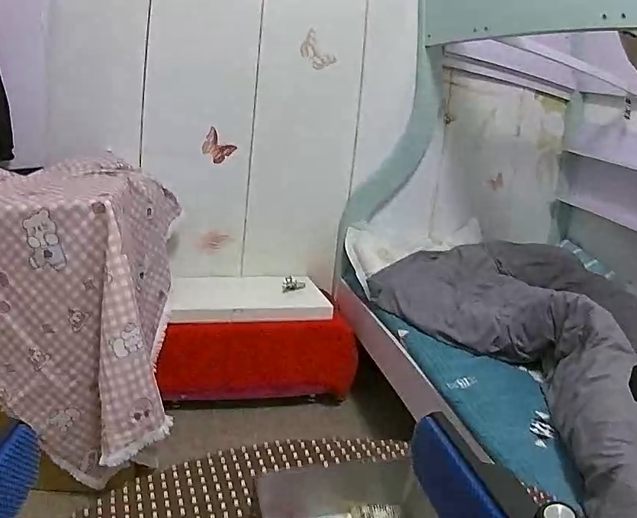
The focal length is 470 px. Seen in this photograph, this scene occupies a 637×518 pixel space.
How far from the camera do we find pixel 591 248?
2002mm

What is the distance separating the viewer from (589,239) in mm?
2016

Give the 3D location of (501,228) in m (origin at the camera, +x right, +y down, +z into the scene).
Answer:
(0.864, -0.147, 2.098)

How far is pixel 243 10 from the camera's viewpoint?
59.56 inches

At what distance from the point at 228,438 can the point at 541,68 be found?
2028 millimetres

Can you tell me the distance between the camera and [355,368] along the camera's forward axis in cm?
168.2

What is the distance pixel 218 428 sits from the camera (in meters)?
1.49

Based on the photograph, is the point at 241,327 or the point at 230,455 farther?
the point at 241,327

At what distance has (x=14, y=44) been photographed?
1217mm

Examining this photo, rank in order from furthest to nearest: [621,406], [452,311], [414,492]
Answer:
[452,311], [621,406], [414,492]

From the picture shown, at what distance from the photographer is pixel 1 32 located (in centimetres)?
118.3

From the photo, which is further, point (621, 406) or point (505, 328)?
point (505, 328)

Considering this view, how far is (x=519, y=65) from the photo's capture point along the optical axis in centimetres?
184.5

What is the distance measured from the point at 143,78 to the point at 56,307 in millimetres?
942

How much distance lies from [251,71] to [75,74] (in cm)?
62.5

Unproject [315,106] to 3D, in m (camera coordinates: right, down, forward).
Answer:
(0.003, -0.565, 1.701)

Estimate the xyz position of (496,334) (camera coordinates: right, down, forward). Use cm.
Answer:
(52.0, 20.5, 128.6)

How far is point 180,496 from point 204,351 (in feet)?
3.74

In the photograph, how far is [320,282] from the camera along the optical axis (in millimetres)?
1922

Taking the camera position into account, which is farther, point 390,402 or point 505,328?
point 390,402

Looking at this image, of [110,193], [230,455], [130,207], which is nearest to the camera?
[230,455]

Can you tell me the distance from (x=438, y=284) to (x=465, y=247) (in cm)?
27.9

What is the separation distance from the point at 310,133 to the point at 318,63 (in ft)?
0.88
